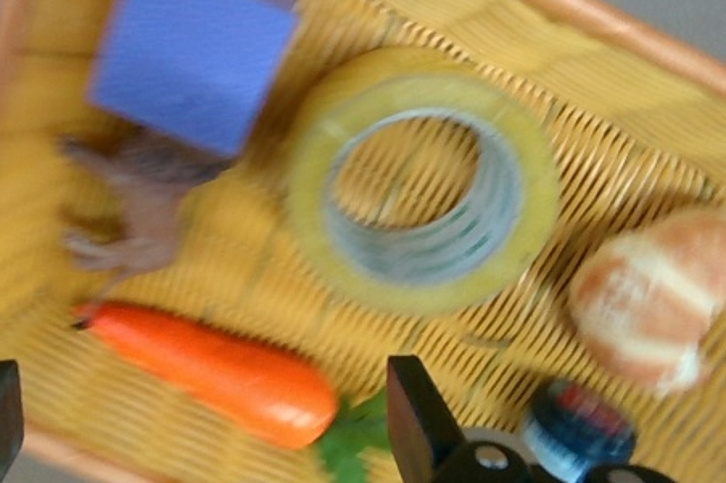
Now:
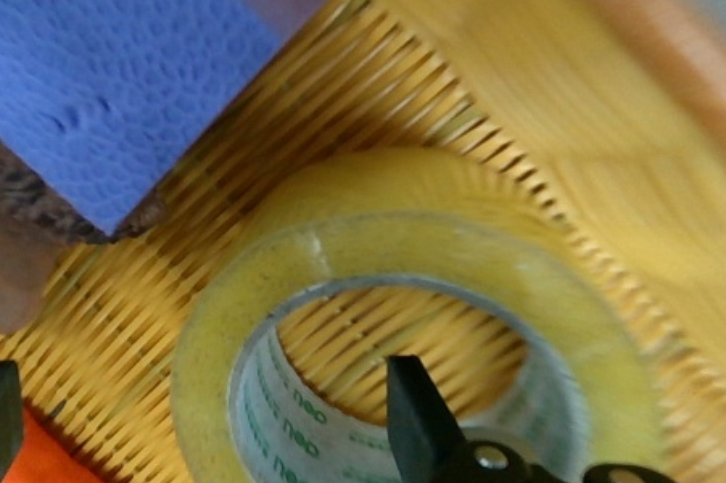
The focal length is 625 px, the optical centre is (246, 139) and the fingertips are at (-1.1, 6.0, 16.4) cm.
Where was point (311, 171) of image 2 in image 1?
[316, 89]
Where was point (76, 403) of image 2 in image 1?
[215, 303]
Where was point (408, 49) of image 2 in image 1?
out of view
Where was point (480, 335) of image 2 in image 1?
[450, 148]
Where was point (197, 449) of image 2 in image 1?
[319, 265]
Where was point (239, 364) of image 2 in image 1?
[323, 205]
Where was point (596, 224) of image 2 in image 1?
[486, 54]
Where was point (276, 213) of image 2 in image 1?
[305, 121]
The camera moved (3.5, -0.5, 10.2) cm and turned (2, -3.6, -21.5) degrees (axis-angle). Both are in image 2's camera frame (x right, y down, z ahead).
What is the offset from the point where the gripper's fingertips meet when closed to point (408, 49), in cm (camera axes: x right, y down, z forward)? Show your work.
Match in image 1: out of view, so can't triangulate
Estimated depth ≈ 15.8 cm
Right of the camera = (x - centre x) · depth / focal length = (408 - 246) · 15.8 / 625 = 4.1 cm
Down from the camera = (y - centre y) · depth / focal length = (49 - 139) · 15.8 / 625 = -2.3 cm
Offset = (right, down, depth) - fingertips = (4.1, -2.3, 15.8) - (-1.1, 6.0, 16.4) = (5.2, -8.3, -0.6) cm
Between the fingers? no
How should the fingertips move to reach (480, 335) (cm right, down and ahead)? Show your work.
Match in image 1: (450, 148)
Lens distortion: small
Corrected for the turn = (450, 148) rotated by (-2, 3.6, 21.5) degrees = (472, 253)
Shift in y = 253 - 335 = -82 px
Pixels from centre = 253 - 139 = 114 px
Depth = (focal length · move down - pixels from centre · move ahead) / shift = (625 · (-0.5) - 114 · 10.2) / (-82) = (-312.5 - 1162.8) / (-82) = -1475.3 / (-82) = 18.0 cm
Right of the camera = (x - centre x) · depth / focal length = (480 - 246) · 18.0 / 625 = 6.7 cm
Down from the camera = (y - centre y) · depth / focal length = (335 - 139) · 18.0 / 625 = 5.6 cm
Offset = (right, down, depth) - fingertips = (6.7, 5.6, 18.0) - (-1.1, 6.0, 16.4) = (7.8, -0.4, 1.6) cm
Between the fingers? no
